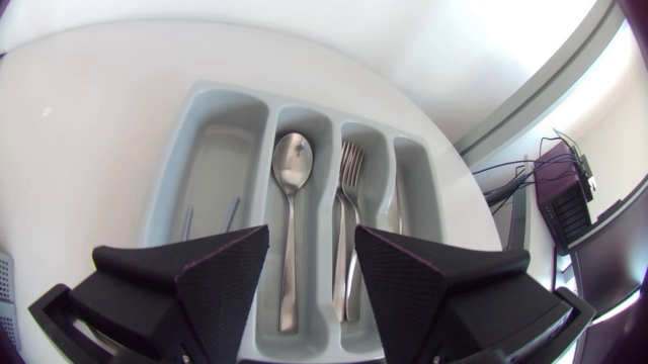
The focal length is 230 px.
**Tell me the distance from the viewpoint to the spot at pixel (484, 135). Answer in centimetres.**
approximately 36.8 centimetres

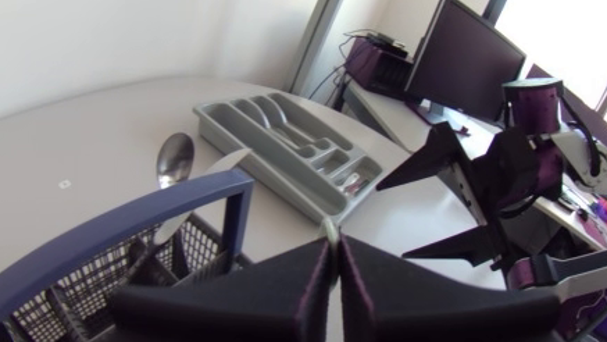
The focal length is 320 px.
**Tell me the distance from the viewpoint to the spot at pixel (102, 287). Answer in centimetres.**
approximately 24.3 centimetres

